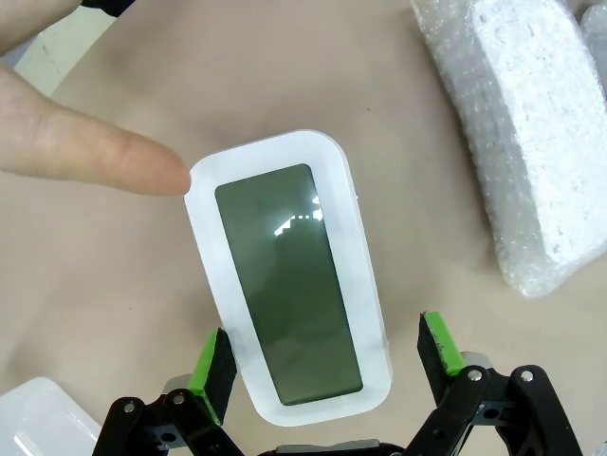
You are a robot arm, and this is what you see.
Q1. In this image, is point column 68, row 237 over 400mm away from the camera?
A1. nope

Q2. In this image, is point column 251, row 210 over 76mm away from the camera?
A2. yep

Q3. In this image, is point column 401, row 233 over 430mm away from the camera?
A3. nope

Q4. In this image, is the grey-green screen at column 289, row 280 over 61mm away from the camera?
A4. yep

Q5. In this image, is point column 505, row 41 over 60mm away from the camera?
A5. yep

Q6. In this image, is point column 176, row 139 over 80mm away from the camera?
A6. yep

